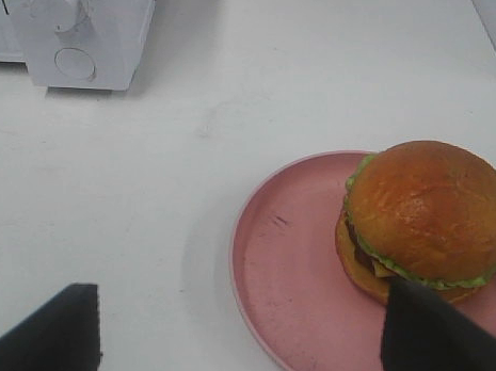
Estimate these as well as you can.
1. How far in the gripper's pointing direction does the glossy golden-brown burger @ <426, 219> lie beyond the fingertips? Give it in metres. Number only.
0.186
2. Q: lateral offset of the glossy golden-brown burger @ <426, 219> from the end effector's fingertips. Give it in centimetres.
right: 11.4
